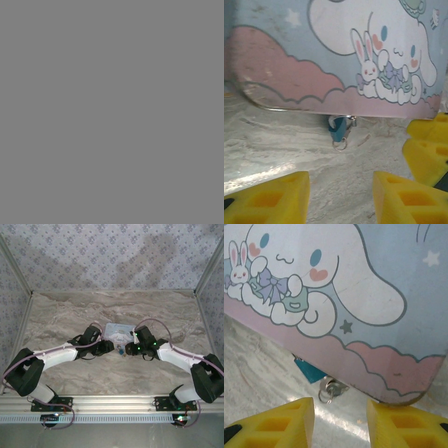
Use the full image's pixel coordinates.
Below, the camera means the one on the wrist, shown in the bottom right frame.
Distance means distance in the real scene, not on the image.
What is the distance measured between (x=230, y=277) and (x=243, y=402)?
0.141 meters

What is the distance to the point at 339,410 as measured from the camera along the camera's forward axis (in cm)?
15.4

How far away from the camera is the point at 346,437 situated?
150 mm

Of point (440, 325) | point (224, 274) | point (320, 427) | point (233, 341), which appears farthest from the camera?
point (233, 341)

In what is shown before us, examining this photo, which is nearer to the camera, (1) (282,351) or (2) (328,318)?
(2) (328,318)

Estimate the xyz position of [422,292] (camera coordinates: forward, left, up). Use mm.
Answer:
(62, -30, 15)

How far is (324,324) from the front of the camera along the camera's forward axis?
7.9 centimetres

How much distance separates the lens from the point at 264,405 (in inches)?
7.16

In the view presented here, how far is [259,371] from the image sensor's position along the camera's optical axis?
0.187 meters

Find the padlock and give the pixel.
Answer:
(309, 370)

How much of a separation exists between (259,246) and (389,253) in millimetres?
67

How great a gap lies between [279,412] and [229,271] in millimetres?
83

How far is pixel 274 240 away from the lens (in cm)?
8.9

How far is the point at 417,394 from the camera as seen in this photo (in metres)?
0.068

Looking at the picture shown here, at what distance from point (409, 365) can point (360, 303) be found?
0.030m

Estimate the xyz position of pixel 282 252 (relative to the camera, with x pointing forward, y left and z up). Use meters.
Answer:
(0.086, 0.025, 0.040)

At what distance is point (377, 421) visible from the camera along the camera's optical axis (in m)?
0.071

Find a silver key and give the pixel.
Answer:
(334, 388)

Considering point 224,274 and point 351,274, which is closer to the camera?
point 351,274
